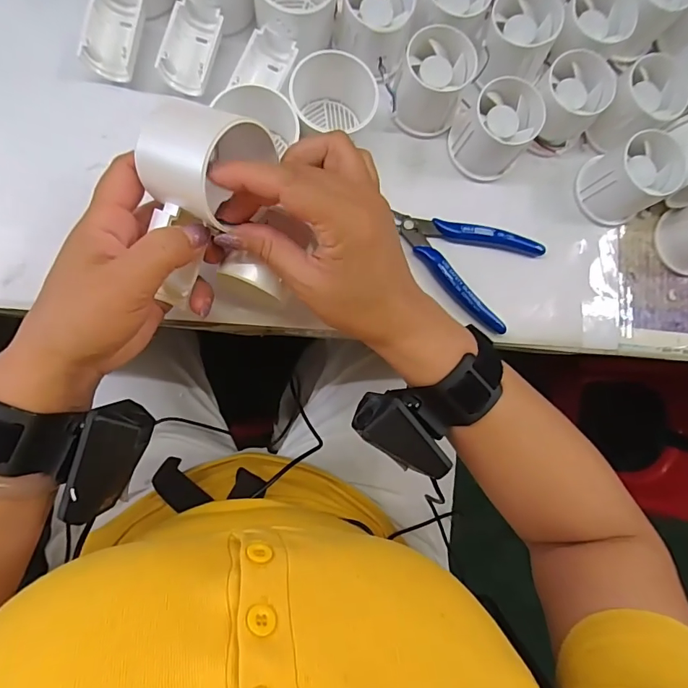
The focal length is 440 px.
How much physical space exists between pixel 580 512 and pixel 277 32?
0.389 metres

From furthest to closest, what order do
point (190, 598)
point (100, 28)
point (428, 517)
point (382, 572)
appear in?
point (428, 517) → point (100, 28) → point (382, 572) → point (190, 598)

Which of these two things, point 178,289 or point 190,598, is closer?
point 190,598

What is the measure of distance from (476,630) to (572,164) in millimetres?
345

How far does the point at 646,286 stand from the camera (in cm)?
36.7

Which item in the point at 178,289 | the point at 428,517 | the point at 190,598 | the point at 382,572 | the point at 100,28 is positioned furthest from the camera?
the point at 428,517

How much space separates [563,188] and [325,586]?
342mm

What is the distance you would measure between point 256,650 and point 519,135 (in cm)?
35.3

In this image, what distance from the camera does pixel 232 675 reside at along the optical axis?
6.65 inches

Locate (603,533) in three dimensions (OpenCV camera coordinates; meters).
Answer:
(0.162, 0.118, 0.273)

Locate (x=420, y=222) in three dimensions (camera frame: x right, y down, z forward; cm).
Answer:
(6.0, -9.4, 33.9)

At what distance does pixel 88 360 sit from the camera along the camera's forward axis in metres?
0.236

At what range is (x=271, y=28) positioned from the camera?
31.7 centimetres

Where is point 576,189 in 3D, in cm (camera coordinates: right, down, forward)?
(19.0, -12.6, 35.8)

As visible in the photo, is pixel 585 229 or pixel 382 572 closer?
pixel 382 572

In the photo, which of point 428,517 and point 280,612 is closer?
point 280,612

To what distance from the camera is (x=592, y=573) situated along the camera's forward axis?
271 mm

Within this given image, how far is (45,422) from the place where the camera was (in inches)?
9.22

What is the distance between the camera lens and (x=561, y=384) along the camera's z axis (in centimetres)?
98.6

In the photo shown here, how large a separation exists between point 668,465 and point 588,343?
583 mm

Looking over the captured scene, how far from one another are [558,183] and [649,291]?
0.118 metres

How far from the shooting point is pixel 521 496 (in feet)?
0.961

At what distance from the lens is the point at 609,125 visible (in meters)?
0.342
